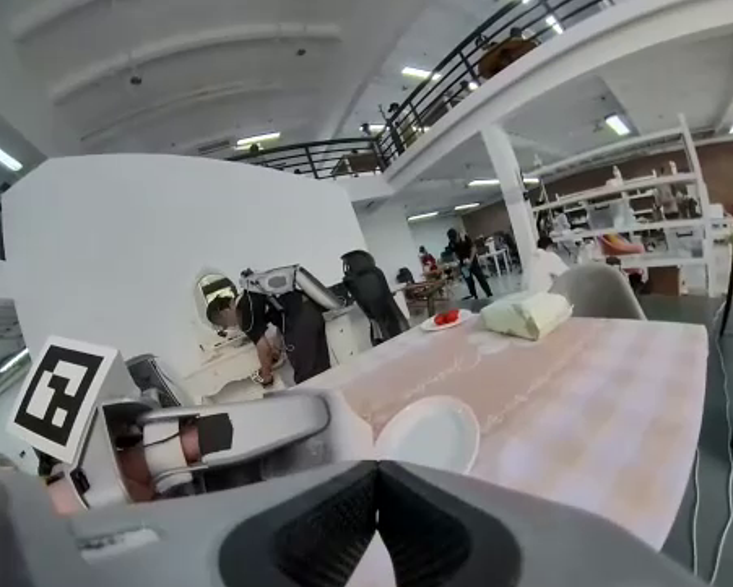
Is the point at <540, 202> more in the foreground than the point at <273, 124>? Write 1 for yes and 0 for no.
1
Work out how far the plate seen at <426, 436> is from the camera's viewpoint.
Looks like 0.25 m.
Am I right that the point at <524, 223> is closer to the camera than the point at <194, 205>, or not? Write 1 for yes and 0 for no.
0
